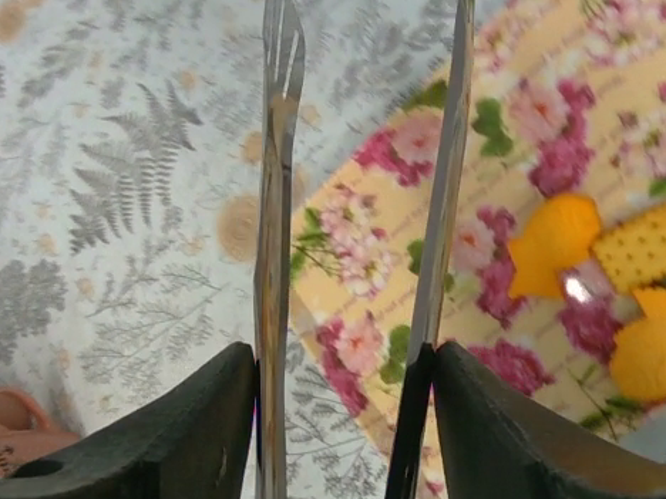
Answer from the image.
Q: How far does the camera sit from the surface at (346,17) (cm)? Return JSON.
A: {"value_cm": 40.0}
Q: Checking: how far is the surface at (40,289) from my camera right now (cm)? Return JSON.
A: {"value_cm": 50.8}
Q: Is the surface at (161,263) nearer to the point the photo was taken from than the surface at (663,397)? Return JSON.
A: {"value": false}
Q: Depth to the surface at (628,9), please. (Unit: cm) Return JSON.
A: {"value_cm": 32.3}
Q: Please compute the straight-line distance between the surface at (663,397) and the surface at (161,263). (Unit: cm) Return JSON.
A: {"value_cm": 33.5}
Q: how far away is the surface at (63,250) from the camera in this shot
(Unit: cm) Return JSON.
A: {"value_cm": 49.9}
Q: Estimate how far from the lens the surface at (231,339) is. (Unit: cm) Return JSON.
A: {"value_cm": 42.1}
